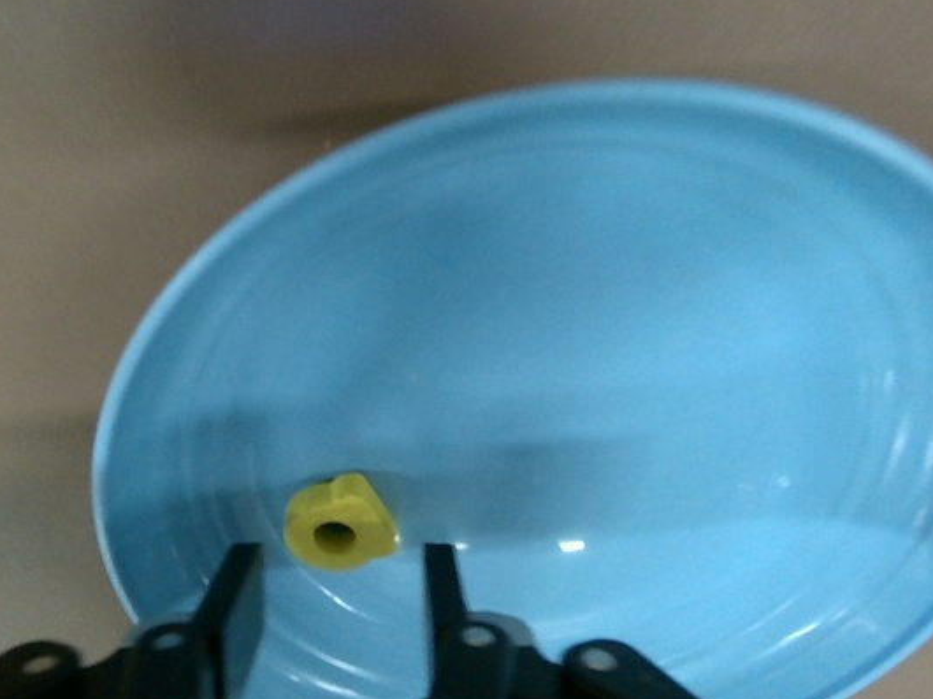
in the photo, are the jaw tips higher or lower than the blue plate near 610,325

In the photo, the jaw tips appear lower than the blue plate near 610,325.

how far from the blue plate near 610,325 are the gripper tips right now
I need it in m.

Estimated at 0.088 m.

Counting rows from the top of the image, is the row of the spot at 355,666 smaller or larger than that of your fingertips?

The row number is larger for the spot at 355,666.

